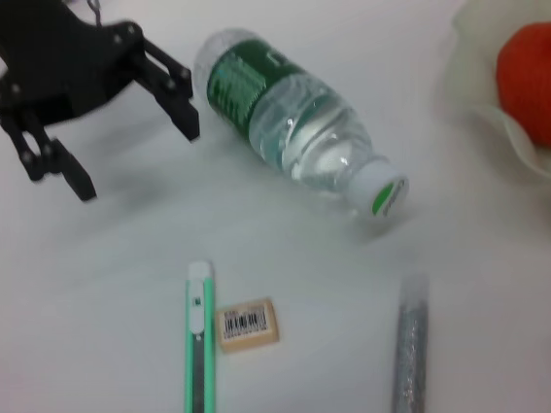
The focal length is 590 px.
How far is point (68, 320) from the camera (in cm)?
35.7
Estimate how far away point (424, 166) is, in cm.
37.0
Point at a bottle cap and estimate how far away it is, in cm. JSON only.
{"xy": [377, 189], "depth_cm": 31.4}
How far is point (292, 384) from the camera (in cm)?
30.2
